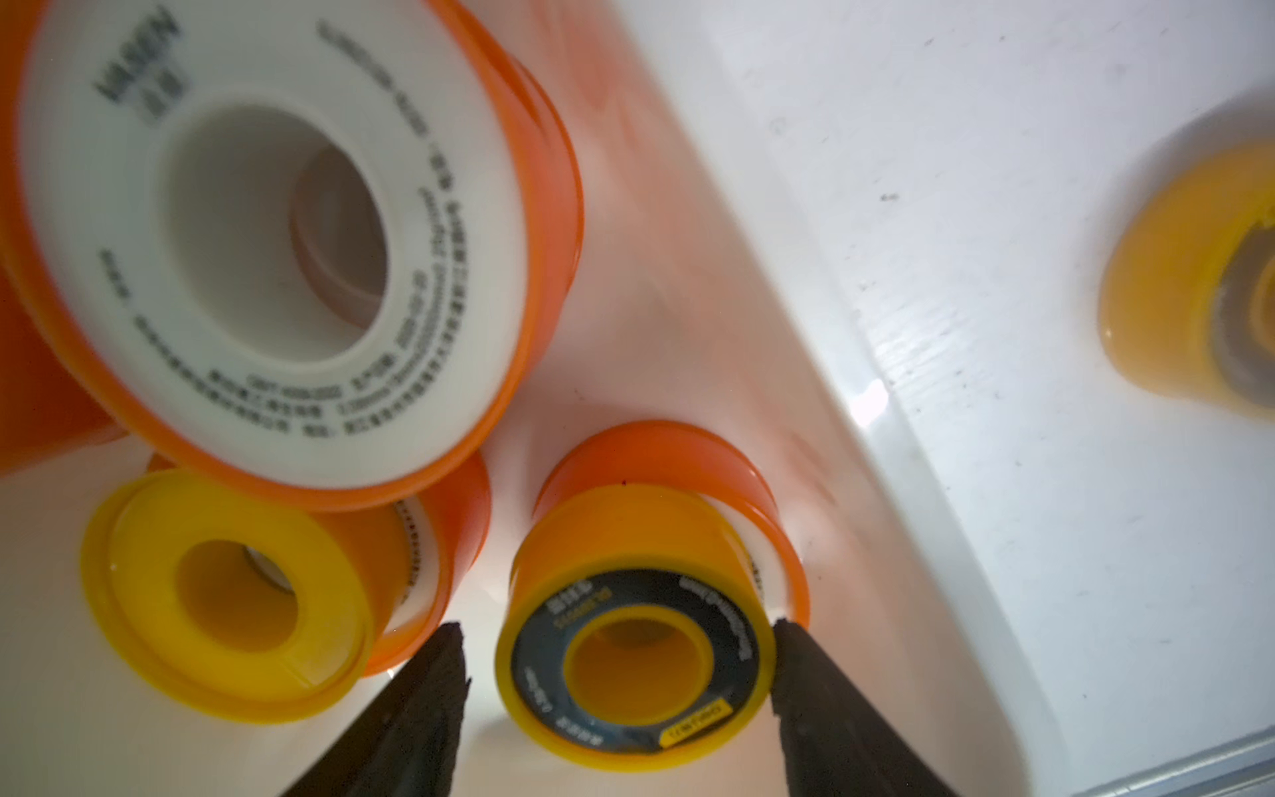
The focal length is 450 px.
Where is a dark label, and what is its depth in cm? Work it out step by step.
Pixel: (636, 661)
Endpoints: (511, 661), (758, 661)
Size in pixels = 758 - 511 = 247 px
Real size ≈ 4.7 cm
Depth = focal length · real size / size in pixels = 450 · 4.7 / 247 = 8.6 cm
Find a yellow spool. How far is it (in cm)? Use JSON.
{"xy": [221, 601], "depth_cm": 9.6}
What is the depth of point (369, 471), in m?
0.068
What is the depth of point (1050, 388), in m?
0.113
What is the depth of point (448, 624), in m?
0.090
